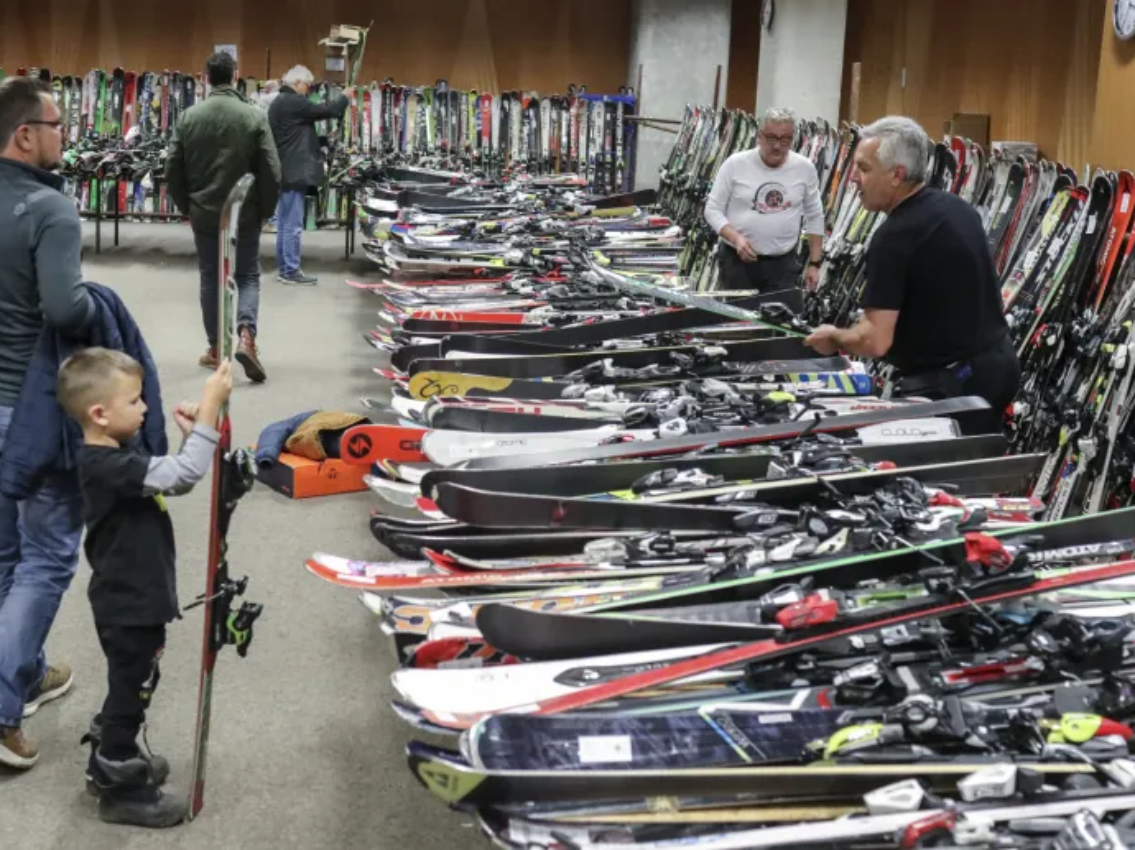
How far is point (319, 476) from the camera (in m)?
3.877
